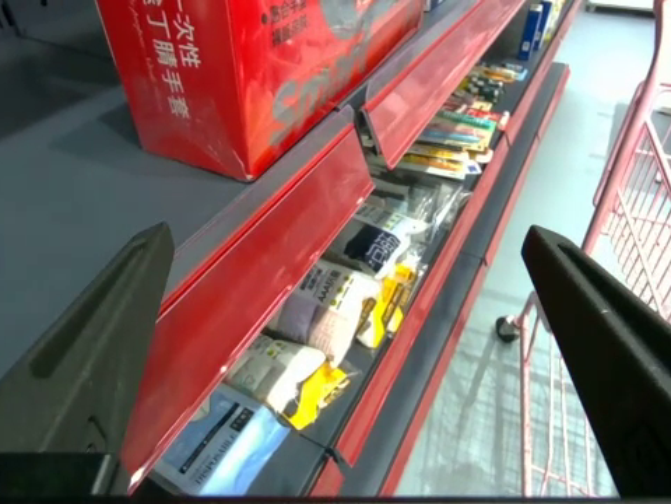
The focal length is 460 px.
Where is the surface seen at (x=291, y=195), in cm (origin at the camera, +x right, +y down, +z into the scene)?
(-2.0, -2.5, 20.6)

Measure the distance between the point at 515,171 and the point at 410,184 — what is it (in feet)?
3.157

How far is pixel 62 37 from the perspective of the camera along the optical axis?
347mm

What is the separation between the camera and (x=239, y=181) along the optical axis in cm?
20.1

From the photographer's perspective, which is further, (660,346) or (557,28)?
(557,28)

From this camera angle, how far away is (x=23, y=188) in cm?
20.4

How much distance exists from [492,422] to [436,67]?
102.0 centimetres

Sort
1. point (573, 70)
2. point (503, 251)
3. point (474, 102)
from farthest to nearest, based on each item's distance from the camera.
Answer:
1. point (573, 70)
2. point (503, 251)
3. point (474, 102)

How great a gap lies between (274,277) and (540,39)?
157.9 centimetres

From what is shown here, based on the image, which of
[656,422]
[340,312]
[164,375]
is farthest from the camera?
[340,312]

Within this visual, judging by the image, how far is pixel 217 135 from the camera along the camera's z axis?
190 millimetres

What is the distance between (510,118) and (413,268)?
67.3cm

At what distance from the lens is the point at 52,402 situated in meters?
0.072

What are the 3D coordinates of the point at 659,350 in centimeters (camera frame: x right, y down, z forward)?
(6.1, 1.9, 8.9)

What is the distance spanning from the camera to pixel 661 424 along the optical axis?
80 mm

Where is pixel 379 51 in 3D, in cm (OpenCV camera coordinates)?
(2.6, -12.3, 28.8)

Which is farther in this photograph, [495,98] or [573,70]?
[573,70]

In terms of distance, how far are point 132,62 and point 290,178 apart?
3.12 inches

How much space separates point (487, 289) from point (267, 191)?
4.380 feet

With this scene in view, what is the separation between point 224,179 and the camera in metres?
0.202

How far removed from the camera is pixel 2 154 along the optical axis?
22.3 cm

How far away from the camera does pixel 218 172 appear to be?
20.3 centimetres

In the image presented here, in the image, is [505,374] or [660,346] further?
[505,374]
